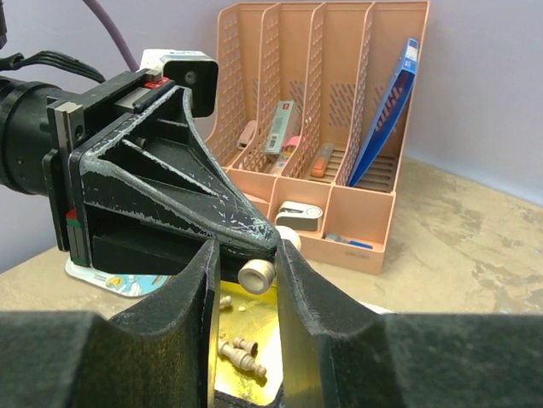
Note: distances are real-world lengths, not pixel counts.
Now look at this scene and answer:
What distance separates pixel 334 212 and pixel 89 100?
1.330 feet

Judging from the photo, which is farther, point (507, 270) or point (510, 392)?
point (507, 270)

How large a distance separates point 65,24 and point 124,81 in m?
0.411

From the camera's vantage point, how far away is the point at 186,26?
0.617m

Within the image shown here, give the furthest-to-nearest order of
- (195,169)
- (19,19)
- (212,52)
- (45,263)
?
1. (212,52)
2. (45,263)
3. (19,19)
4. (195,169)

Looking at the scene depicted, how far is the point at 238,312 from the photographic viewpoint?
45.4 centimetres

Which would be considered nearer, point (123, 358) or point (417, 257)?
point (123, 358)

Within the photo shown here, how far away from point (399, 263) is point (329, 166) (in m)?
0.257

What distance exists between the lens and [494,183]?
2.137 ft

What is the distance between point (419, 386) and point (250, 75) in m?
0.748

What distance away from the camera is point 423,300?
46.2cm

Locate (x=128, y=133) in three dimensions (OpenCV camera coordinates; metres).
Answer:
(-0.062, -0.030, 0.159)

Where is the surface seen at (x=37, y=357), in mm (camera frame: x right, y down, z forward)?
(-20, 13, 31)

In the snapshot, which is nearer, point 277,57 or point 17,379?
point 17,379

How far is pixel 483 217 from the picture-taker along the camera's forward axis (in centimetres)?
58.1

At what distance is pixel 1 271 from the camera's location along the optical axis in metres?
0.567

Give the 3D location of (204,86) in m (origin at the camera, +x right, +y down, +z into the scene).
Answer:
(-0.047, -0.081, 0.255)

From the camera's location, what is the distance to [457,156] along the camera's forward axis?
26.95 inches

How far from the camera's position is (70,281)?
513 mm

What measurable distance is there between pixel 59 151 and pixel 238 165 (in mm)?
491

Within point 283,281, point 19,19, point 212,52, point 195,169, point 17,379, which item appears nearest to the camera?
point 17,379

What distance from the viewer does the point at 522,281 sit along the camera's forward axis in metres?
0.479

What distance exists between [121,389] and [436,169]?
734mm
